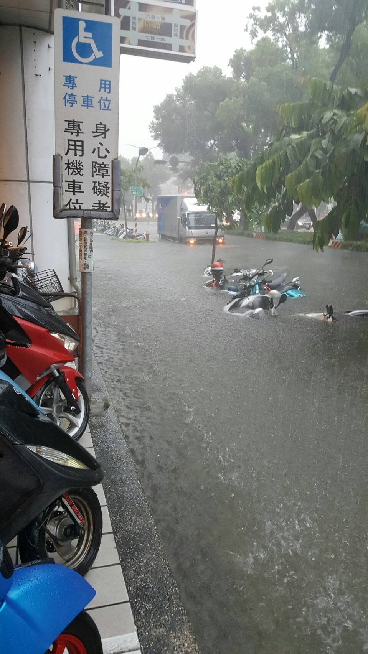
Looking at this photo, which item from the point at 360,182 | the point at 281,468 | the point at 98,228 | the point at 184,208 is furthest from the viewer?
the point at 98,228

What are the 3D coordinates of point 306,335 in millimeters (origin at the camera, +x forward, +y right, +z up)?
(6305, 1595, -110)

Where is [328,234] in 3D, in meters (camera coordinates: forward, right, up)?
(6.34, 1.90, 1.21)

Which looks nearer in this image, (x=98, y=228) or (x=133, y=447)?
(x=133, y=447)

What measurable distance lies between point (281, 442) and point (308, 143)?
4053 mm

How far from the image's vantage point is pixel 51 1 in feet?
15.7

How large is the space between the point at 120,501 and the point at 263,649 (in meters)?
1.03

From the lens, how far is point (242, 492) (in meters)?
2.66

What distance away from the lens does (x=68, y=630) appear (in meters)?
1.23

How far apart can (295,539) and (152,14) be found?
22.4 ft

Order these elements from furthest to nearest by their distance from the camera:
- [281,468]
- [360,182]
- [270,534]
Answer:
[360,182] > [281,468] > [270,534]

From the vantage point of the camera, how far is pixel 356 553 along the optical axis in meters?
2.18

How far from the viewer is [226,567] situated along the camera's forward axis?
2107 millimetres

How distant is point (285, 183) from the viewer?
580cm

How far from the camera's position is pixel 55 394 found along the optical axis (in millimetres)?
2783

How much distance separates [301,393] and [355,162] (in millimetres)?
2885

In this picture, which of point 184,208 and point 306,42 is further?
point 184,208

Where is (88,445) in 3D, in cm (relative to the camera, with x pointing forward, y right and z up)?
(291, -58, -71)

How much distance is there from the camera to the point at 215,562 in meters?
2.14

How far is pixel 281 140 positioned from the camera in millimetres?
5926

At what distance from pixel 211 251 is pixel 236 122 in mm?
4407

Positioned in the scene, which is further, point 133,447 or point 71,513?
point 133,447

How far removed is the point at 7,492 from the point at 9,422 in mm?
191
